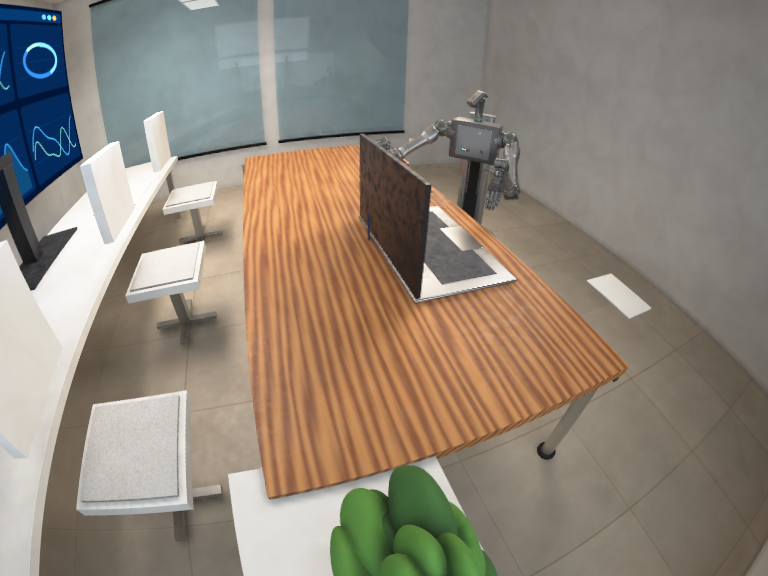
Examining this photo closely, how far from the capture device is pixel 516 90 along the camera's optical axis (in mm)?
4301

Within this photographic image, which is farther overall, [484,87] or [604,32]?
[484,87]

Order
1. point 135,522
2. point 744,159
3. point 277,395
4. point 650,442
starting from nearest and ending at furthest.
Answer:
point 277,395 < point 135,522 < point 650,442 < point 744,159

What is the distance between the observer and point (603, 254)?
341.3cm

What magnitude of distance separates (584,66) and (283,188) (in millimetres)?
3506

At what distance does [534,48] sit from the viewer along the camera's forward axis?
3.707m

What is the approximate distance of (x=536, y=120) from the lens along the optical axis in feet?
13.523

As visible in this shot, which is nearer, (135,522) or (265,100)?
(135,522)

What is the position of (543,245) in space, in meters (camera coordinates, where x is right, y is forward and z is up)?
(1.649, 3.488, 0.439)

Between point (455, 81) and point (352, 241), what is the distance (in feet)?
13.944

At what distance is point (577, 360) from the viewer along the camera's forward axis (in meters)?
1.246

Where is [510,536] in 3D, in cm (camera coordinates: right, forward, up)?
(58.0, 132.3, -114.0)

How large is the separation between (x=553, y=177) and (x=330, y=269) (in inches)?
143.87

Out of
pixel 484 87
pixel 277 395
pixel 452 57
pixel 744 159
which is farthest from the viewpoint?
pixel 484 87

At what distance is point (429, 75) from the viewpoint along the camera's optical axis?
182.32 inches

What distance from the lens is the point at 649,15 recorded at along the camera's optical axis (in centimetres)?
208.3

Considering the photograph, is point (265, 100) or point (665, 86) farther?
point (265, 100)

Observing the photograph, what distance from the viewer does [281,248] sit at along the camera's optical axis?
1.848 meters

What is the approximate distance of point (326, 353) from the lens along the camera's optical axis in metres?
1.269

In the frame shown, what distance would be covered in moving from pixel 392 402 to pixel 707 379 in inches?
105.17

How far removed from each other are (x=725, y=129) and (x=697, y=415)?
230.0 cm

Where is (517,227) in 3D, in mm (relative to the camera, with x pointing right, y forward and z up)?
(1475, 3789, 669)

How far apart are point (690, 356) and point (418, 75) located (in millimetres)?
4781
